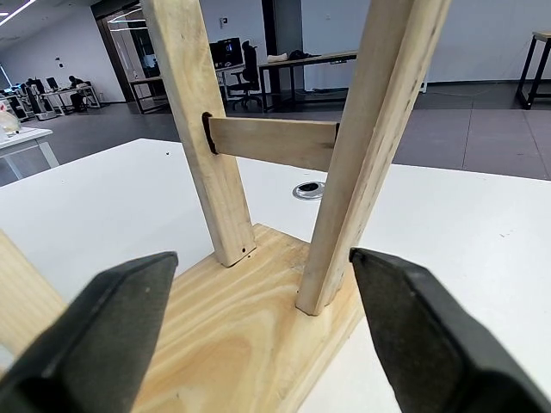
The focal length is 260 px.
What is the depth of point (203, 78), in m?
0.18
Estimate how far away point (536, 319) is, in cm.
18.2
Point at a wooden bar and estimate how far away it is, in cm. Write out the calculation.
Location: (303, 144)
Edges: (271, 161), (273, 119)
Size in the image = sqrt((273 - 271)^2 + (161 - 119)^2) = 42 px
Physical size: about 2.6 cm
Depth = focal length * physical size / size in the image = 260 * 2.6 / 42 = 16.1 cm
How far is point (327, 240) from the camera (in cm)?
15.5
